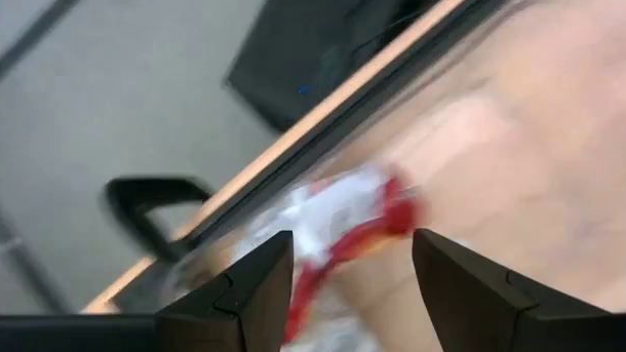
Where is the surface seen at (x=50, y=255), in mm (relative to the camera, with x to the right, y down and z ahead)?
(-1001, 302, 1270)

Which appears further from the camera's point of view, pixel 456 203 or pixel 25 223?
pixel 25 223

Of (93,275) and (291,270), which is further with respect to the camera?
(93,275)

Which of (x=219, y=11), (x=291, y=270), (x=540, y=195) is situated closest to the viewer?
(x=291, y=270)

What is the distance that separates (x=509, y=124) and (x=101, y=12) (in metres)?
1.462

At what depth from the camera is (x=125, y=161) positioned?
1.221m

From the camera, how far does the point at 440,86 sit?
24.6 cm

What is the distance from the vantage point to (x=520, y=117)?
238mm

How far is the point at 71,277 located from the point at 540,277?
59.84 inches

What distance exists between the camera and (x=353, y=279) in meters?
0.254

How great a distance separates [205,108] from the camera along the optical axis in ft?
3.847

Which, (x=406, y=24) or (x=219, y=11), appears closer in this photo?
(x=406, y=24)

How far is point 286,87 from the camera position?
0.623m

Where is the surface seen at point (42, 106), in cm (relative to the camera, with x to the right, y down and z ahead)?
(-102.4, -26.4, 127.1)

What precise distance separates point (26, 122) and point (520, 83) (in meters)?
1.631

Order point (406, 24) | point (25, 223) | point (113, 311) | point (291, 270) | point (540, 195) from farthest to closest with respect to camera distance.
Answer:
point (25, 223) > point (406, 24) > point (113, 311) > point (540, 195) > point (291, 270)

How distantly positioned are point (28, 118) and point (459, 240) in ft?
5.264

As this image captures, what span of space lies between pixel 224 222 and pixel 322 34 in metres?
0.471

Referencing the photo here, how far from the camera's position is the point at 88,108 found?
4.073 feet

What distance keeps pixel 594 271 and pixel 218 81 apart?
114.5cm

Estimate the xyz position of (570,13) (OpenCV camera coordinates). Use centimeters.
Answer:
(18.3, -11.5, 23.3)

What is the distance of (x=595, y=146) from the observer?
0.231 metres

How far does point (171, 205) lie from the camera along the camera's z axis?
0.281 meters
